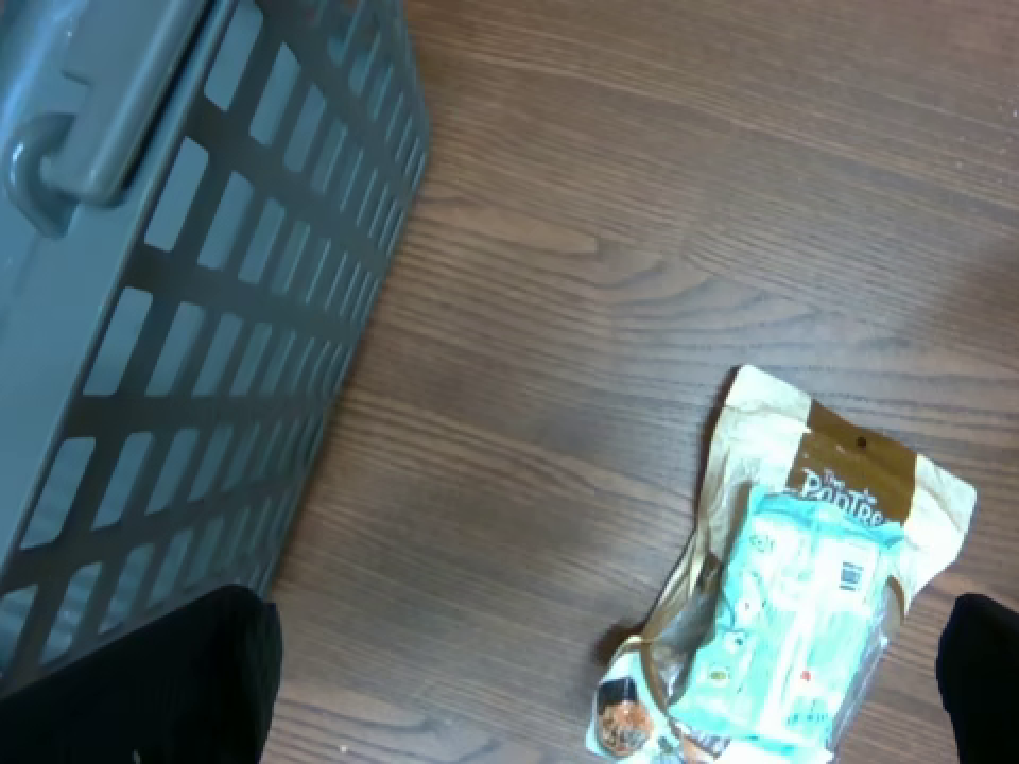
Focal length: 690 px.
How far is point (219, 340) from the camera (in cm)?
21.3
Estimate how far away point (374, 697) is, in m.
0.38
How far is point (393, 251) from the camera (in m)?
0.38
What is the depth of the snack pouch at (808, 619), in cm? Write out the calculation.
Physical size ~ 11.1 cm
Endpoints: (679, 562), (881, 651)
Size in pixels = sqrt((881 - 679)**2 + (651 - 562)**2) = 221 px
Depth = focal length * physical size / size in pixels = 690 * 11.1 / 221 = 34.7 cm
